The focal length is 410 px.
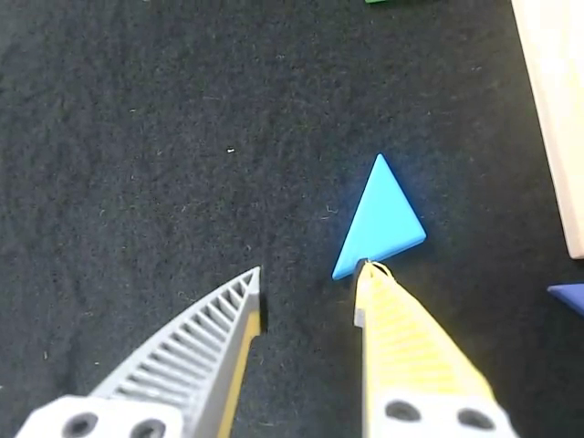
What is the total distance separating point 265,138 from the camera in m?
0.166

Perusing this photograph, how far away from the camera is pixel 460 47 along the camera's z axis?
0.508ft

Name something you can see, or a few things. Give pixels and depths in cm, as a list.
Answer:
- blue triangle (381, 224): 14.0 cm

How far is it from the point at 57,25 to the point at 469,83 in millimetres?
197

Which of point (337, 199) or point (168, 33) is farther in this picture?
point (168, 33)

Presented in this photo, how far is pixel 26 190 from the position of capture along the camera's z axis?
0.625ft

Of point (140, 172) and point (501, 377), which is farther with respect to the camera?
point (140, 172)

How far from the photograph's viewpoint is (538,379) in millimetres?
125

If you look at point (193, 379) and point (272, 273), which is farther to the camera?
point (272, 273)

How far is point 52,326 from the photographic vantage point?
0.171 m

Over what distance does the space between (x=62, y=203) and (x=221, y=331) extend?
120 mm

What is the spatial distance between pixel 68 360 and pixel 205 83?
12.6 cm

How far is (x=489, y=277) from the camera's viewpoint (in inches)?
5.31

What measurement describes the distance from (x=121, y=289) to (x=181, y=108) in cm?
8.0

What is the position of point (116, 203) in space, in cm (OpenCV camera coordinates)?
(-7.0, -0.5, 17.7)

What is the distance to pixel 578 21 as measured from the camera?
0.145 meters

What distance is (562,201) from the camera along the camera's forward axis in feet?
0.441

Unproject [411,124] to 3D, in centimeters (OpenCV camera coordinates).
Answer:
(4.8, -3.3, 15.3)
